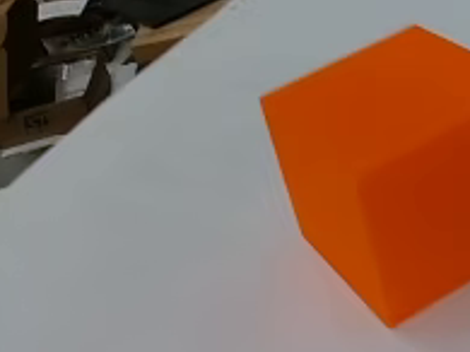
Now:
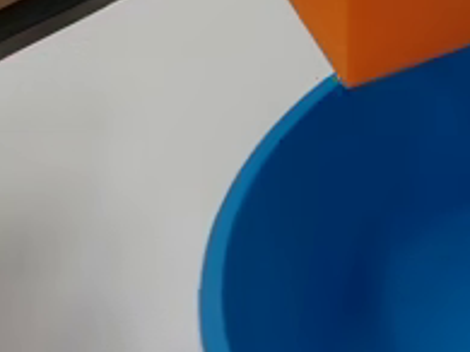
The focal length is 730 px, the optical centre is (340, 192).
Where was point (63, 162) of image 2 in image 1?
out of view
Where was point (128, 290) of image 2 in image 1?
out of view
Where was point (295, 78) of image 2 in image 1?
out of view
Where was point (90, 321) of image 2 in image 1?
out of view
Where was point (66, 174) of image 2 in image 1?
out of view
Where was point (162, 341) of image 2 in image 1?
out of view
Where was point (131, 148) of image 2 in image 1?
out of view
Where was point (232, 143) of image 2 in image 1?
out of view
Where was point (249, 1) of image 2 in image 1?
out of view
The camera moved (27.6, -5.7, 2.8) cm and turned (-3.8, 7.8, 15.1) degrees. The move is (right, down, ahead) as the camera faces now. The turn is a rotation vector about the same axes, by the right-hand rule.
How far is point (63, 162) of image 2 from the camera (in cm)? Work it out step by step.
Same point in image 1: out of view, so can't triangulate
Depth by eye ≈ 43.6 cm
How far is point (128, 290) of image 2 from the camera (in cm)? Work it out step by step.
Same point in image 1: out of view, so can't triangulate
Depth by eye ≈ 34.8 cm
